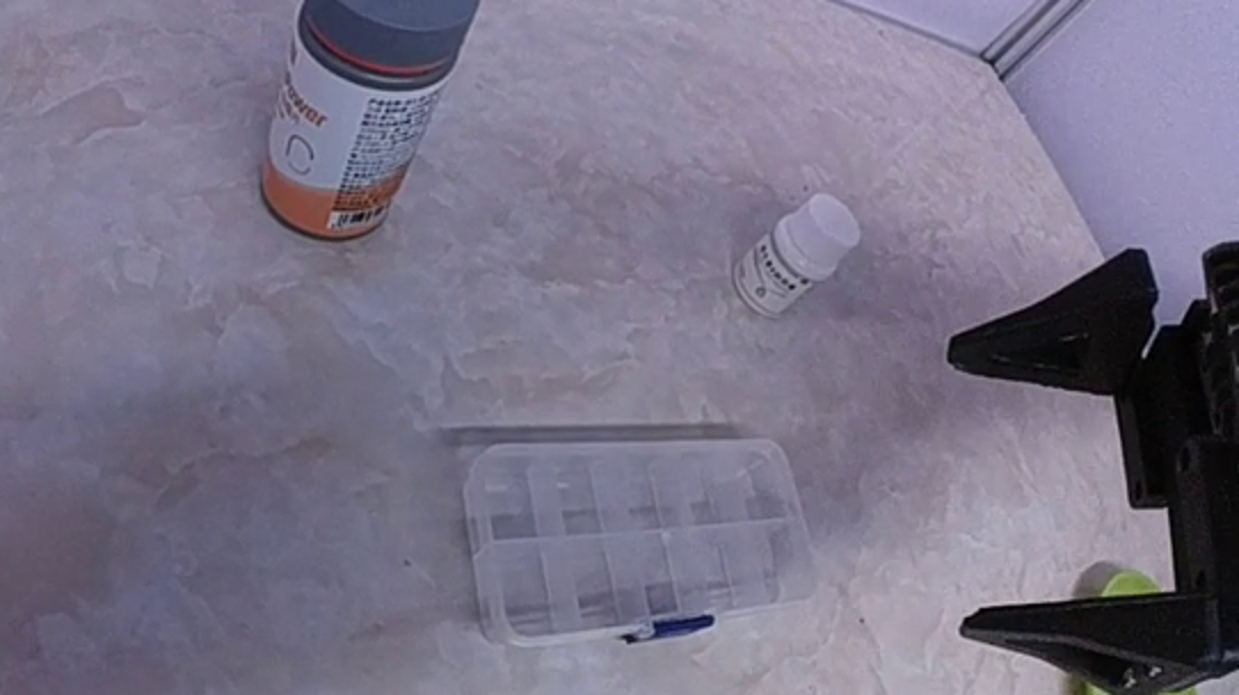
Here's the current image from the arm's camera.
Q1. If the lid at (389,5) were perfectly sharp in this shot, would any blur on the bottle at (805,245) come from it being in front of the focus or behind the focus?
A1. Behind the focus.

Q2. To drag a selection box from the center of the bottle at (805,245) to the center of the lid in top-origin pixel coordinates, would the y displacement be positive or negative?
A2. Negative.

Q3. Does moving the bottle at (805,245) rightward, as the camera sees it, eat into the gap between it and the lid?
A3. No.

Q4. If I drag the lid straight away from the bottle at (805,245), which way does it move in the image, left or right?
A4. Left.

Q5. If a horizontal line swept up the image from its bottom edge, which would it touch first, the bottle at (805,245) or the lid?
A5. The bottle.

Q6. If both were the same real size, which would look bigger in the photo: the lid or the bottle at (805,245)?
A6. The lid.

